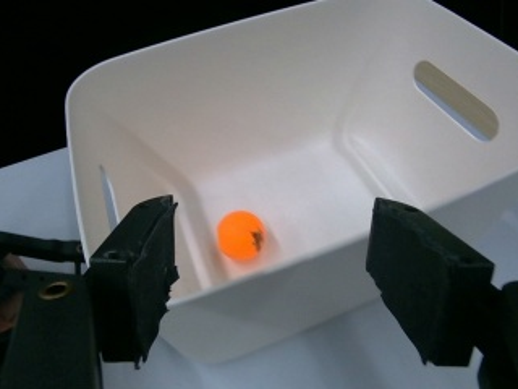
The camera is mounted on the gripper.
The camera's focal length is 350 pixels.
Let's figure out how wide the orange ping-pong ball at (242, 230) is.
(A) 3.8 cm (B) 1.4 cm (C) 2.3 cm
(A)
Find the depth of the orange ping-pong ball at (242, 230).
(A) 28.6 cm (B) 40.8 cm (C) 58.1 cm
(A)
